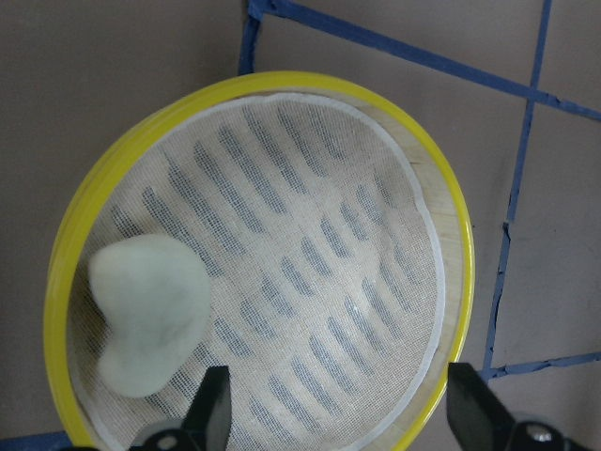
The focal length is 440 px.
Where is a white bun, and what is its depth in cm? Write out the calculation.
Position in the image: (149, 315)
Edges: (144, 235), (160, 389)
Size in the image = √((160 − 144)² + (389 − 235)²) = 155 px
Real size ≈ 7.5 cm
Distance from the camera = focal length × real size / size in the image = 440 × 7.5 / 155 = 21.3 cm
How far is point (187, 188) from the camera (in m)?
0.213
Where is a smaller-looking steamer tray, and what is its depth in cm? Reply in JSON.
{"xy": [461, 272], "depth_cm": 26.4}
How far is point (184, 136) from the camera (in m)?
0.203
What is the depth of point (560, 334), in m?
0.418
